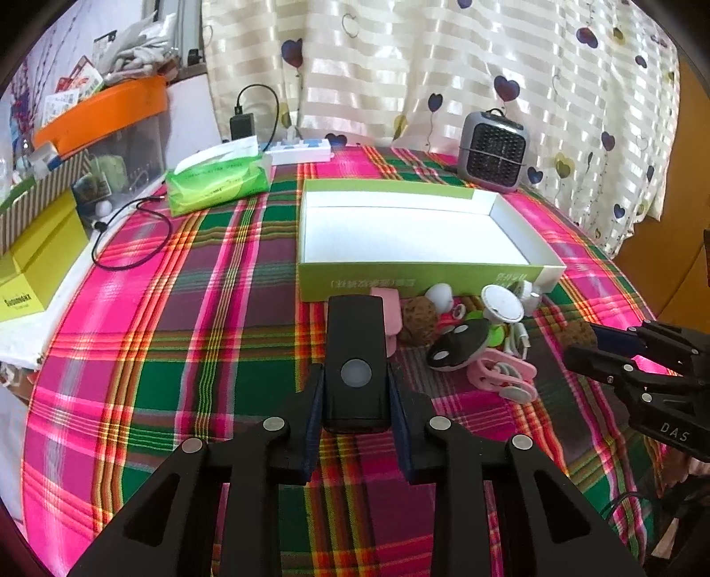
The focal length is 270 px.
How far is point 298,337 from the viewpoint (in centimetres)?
17.6

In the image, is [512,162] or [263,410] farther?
[512,162]

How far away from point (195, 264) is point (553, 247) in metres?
0.425

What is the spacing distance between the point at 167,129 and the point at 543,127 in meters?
0.852

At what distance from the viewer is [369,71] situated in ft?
1.252

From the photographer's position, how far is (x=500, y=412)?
0.144 m

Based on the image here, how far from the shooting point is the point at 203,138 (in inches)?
17.29

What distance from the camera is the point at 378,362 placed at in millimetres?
115

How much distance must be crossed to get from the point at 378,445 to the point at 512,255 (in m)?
0.244

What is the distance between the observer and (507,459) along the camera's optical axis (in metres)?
0.061

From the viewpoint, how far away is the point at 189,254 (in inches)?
9.13

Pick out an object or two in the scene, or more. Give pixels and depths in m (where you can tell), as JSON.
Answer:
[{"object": "curtain", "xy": [444, 67]}, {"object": "black adapter", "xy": [242, 124], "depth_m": 0.361}, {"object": "green tissue pack", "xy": [218, 182], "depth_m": 0.285}, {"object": "white power strip", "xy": [302, 151], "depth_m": 0.401}]

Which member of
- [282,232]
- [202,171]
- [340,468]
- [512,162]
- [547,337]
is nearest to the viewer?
[340,468]

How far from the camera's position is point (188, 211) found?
0.280m

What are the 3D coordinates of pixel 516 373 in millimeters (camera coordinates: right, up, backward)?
(105, -47, -151)

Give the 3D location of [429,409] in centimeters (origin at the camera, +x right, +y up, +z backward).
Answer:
(2.6, -3.8, -8.7)

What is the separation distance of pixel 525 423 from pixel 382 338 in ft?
0.380

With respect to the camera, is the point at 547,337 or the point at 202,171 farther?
the point at 202,171
